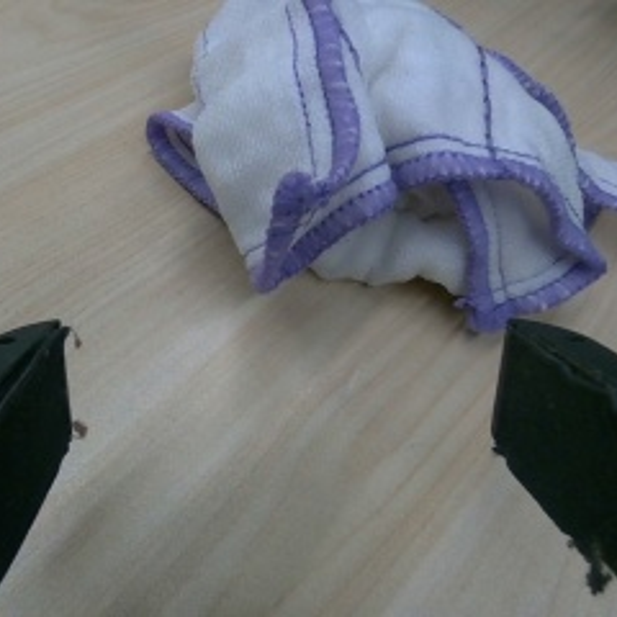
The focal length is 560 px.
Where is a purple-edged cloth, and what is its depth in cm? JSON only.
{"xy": [368, 142], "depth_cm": 12.7}
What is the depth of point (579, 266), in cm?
14.8
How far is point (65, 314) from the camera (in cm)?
14.3
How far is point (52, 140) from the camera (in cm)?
17.8
